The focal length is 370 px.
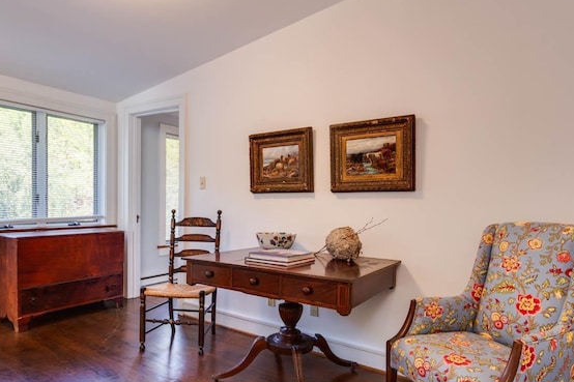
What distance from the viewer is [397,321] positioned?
7.53ft

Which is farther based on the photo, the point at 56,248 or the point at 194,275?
the point at 56,248

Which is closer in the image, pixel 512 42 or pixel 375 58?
pixel 512 42

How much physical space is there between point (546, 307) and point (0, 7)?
3419 mm

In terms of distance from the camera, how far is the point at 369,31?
8.00 ft

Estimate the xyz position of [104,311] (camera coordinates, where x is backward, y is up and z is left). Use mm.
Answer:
(-3474, -1149, 1746)

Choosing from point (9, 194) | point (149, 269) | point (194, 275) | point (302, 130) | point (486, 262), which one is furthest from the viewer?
point (149, 269)

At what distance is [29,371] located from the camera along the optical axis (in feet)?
7.29

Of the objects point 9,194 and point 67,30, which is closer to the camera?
point 67,30

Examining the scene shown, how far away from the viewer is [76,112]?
3.67 metres

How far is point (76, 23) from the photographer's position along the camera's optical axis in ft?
8.23

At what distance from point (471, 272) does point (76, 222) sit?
3624 millimetres

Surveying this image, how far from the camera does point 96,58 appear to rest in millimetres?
3015

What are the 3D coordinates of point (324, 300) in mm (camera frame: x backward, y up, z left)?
(-1759, -527, -181)

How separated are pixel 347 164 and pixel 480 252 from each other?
95cm

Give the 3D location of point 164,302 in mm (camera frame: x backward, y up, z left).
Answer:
(-3578, -1099, 1204)

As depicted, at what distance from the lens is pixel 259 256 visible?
2.08 metres

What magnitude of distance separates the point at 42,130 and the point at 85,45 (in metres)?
1.17

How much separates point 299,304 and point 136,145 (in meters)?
2.66

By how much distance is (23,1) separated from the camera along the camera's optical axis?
226cm

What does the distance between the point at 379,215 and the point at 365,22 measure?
1.27 meters

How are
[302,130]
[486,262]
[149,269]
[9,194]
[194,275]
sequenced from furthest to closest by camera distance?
1. [149,269]
2. [9,194]
3. [302,130]
4. [194,275]
5. [486,262]

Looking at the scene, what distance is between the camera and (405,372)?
1612 millimetres
